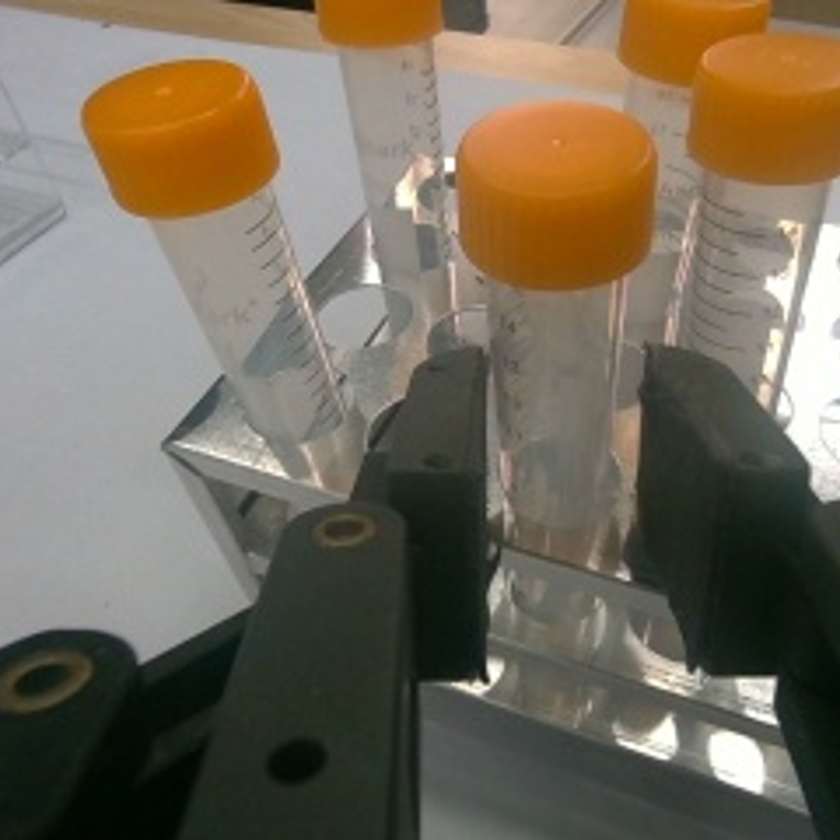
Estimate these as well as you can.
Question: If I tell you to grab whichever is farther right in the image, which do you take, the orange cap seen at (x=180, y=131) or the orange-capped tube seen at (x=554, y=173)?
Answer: the orange-capped tube

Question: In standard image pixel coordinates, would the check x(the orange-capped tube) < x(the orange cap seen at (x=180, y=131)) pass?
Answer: no

